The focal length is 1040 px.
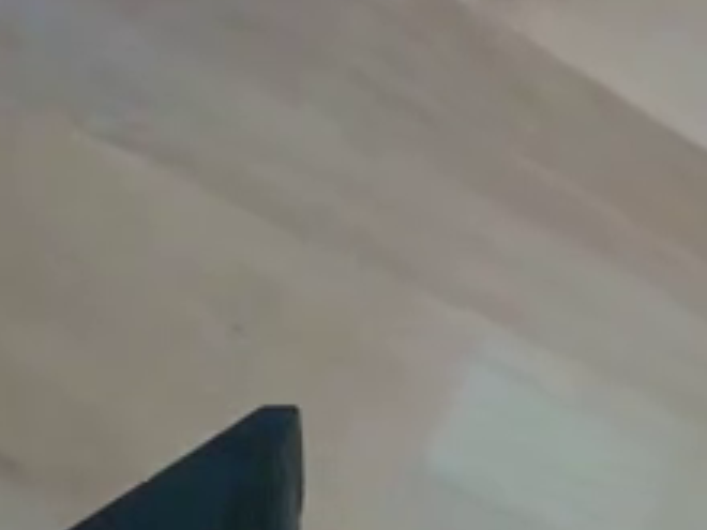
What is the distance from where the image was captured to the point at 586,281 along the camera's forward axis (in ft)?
0.57

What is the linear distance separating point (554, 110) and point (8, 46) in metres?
0.08

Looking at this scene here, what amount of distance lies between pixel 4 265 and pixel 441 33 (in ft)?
0.24

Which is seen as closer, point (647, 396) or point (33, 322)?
point (33, 322)

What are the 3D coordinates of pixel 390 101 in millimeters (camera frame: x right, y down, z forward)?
(6, -25, 161)

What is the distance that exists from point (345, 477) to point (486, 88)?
65 mm

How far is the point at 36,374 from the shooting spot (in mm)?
148

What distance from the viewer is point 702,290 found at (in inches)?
7.17

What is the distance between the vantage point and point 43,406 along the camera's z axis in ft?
0.49

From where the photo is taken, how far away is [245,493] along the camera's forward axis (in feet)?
0.27

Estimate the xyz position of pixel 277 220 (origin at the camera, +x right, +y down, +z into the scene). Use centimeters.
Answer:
(-1.1, -0.7, 15.7)

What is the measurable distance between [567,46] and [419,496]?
7.7cm

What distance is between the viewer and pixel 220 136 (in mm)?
154

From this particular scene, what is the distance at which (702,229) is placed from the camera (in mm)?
181

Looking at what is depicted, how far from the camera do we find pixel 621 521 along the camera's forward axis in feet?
0.59

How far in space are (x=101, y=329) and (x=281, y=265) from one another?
27mm

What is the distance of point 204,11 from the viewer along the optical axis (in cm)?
15.1

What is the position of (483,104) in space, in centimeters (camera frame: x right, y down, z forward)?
(2.1, -2.5, 16.6)
